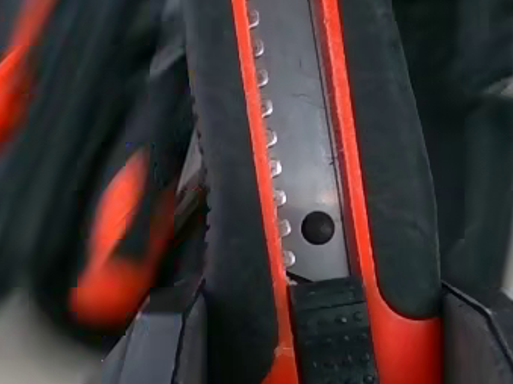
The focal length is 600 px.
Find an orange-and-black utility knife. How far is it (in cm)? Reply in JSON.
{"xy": [323, 292], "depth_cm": 9.5}
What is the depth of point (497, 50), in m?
0.187
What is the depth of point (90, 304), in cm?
17.8
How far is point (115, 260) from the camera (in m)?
0.179
